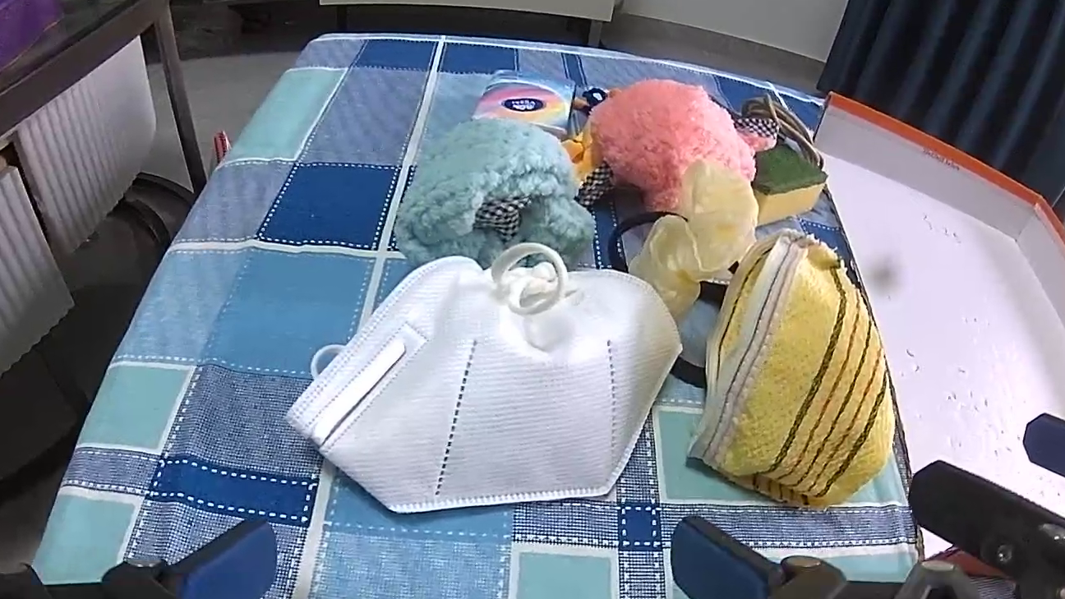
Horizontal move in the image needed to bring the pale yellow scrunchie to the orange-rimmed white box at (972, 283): right.
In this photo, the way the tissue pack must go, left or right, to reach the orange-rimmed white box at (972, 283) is right.
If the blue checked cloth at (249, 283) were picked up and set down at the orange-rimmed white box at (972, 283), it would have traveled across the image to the right.
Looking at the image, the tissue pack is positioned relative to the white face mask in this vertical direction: up.
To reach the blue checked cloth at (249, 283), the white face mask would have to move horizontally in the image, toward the left.
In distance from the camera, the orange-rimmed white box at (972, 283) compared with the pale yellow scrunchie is farther.
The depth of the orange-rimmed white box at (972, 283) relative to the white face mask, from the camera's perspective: farther.
